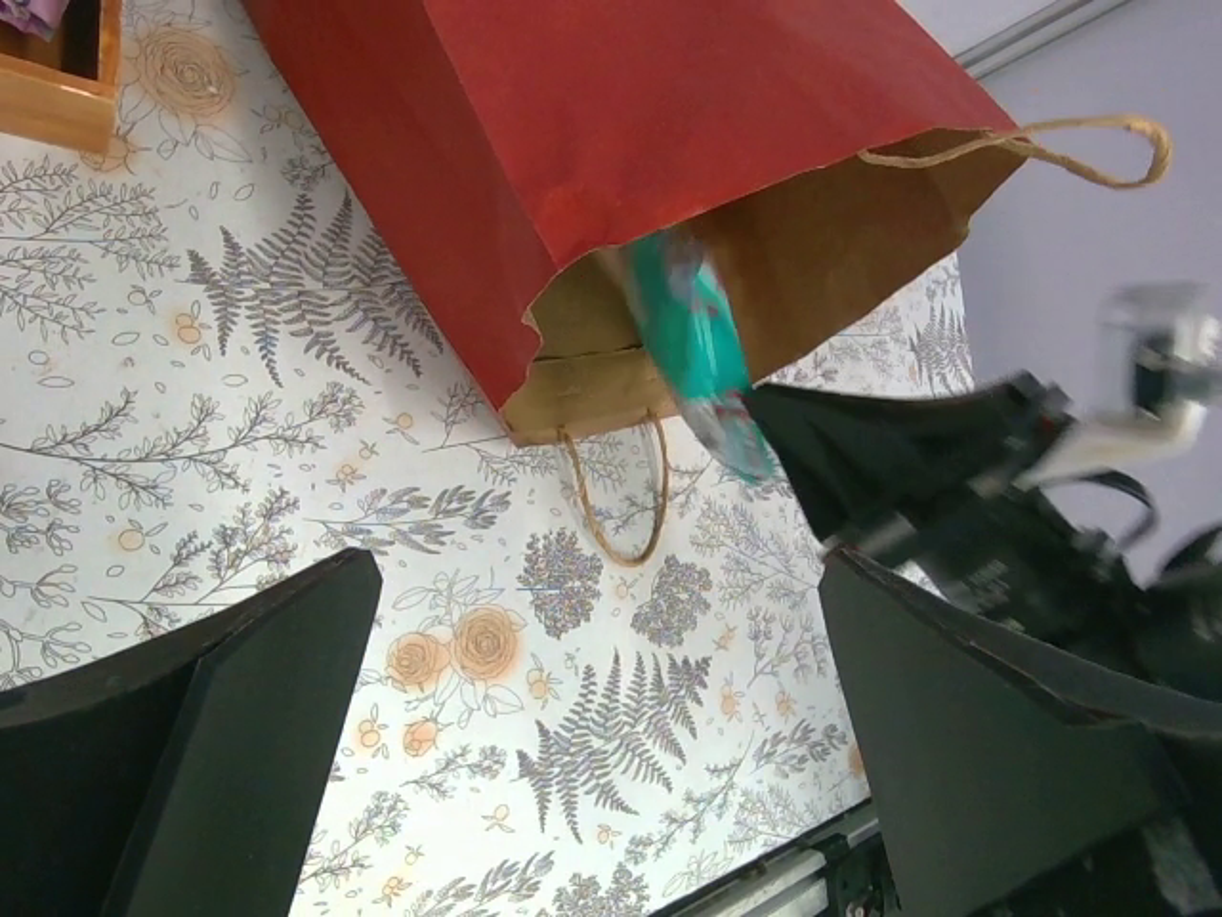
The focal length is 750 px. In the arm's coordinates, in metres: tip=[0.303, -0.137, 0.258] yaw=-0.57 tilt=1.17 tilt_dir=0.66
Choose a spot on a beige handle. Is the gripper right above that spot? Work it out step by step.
Beige handle: pixel (569, 447)
Spot straight below the gripper: (269, 581)
Offset right in the image ≈ 0.163 m
Offset up in the image ≈ 0.083 m
Image right, in the arm's axes = (cos(yaw), sin(yaw)) = (cos(-0.57), sin(-0.57)) = (0.842, -0.540)
Image up, in the arm's axes = (-sin(yaw), cos(yaw)) = (0.540, 0.842)
Move = offset right * image right + offset up * image up = 0.163 * (0.842, -0.540) + 0.083 * (0.540, 0.842) = (0.182, -0.018) m
New position = tip + move = (0.303, -0.137) + (0.182, -0.018) = (0.485, -0.155) m
Distance to move = sqrt(0.182^2 + (-0.018)^2) = 0.183 m
Lined up (within 0.02 m)? 0.183 >= 0.02, so no
